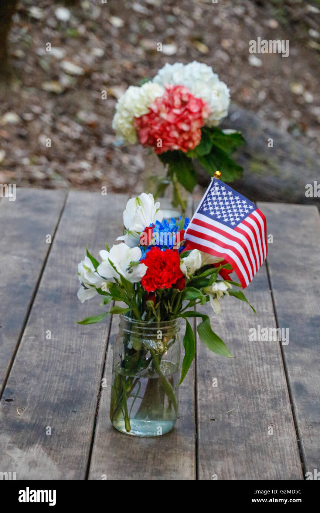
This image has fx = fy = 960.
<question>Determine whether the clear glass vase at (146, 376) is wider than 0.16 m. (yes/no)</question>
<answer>No.</answer>
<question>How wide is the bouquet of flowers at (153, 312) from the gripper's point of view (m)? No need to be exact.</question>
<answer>0.2 m.</answer>
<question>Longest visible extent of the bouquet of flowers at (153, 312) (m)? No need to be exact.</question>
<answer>0.3 m.</answer>
